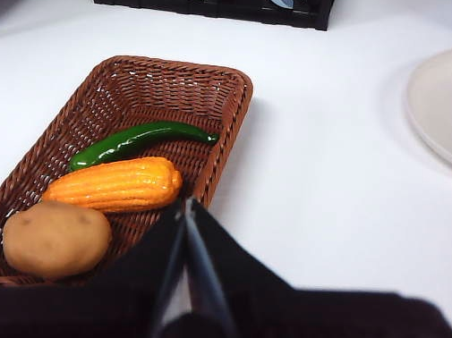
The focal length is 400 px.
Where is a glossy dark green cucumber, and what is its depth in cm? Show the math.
Position in the image: (139, 141)
Endpoints: (76, 153), (202, 129)
Apparent size = sqrt((202 - 76)**2 + (153 - 129)**2) = 128 px
Actual size ~ 13.6 cm
Distance = focal length * actual size / apparent size = 400 * 13.6 / 128 = 42.5 cm
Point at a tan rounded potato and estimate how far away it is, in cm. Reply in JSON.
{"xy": [56, 238], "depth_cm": 32.4}
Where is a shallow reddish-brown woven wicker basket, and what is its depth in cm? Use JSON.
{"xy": [226, 134], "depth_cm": 38.4}
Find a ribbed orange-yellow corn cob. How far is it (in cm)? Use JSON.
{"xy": [115, 185], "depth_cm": 36.7}
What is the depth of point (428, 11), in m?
0.574
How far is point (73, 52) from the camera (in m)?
0.630
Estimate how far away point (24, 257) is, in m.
0.321
